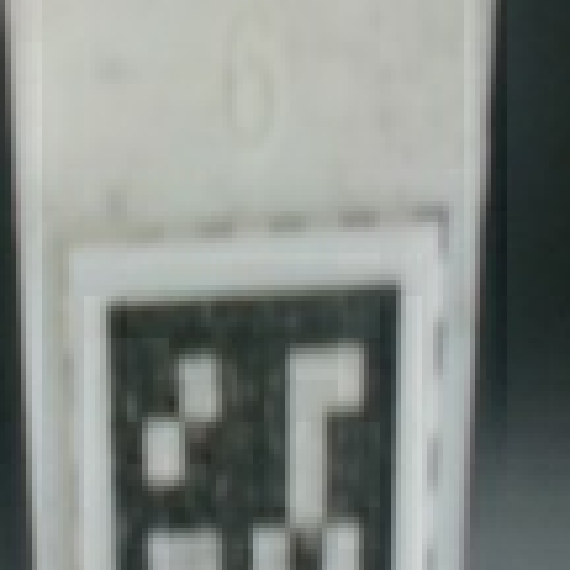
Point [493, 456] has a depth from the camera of 0.097 m.
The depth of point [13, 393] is 0.087 m.
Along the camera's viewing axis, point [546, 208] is 0.093 m out.
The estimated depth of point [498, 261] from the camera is 0.093 m.
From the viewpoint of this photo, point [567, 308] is 0.095 m away.
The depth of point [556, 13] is 0.090 m.
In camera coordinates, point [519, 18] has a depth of 0.089 m.
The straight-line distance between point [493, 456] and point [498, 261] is 0.013 m.
